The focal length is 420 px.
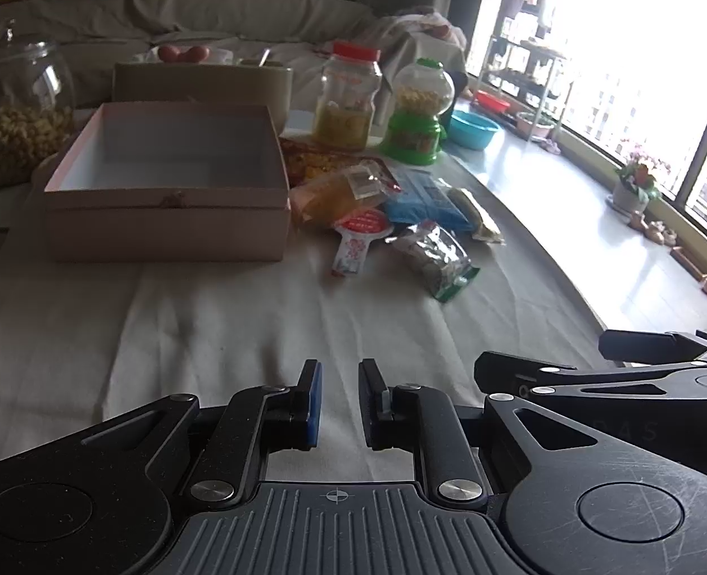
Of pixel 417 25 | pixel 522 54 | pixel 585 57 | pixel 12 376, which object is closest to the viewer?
pixel 12 376

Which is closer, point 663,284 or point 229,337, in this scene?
point 229,337

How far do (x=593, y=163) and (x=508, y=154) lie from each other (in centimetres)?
73.4

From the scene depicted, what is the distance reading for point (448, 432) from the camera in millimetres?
80

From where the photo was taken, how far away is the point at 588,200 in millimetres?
2286

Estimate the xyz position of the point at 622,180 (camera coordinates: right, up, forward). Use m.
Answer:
(1.724, 0.653, 2.203)

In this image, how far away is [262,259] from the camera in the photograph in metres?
0.343

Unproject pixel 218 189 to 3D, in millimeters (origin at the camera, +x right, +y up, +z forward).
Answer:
(-99, 72, 293)

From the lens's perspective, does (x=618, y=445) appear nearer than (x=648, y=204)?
Yes

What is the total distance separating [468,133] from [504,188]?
56.2 centimetres

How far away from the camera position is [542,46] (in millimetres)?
2695

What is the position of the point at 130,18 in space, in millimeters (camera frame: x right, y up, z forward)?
(-1083, 1306, 1524)

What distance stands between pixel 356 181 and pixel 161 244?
17.4 cm

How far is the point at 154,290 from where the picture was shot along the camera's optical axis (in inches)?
11.31

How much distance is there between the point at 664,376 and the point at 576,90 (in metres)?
3.459

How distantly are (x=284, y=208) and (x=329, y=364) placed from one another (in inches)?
5.08

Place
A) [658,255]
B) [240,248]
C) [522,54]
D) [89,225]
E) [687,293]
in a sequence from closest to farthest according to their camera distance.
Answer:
[89,225]
[240,248]
[687,293]
[658,255]
[522,54]

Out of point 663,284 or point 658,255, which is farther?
point 658,255

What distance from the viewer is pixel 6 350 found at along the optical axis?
207 millimetres

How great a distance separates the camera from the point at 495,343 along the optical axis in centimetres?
32.2

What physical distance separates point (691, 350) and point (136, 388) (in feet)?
1.033

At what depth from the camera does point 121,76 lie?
0.414m

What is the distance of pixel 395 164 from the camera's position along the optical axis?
55.7 centimetres
